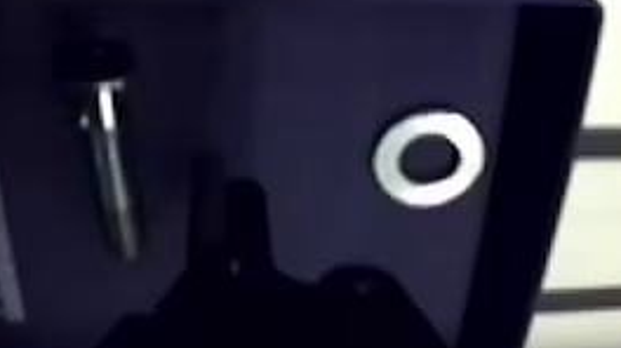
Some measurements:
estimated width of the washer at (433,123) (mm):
24
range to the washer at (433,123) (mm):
182
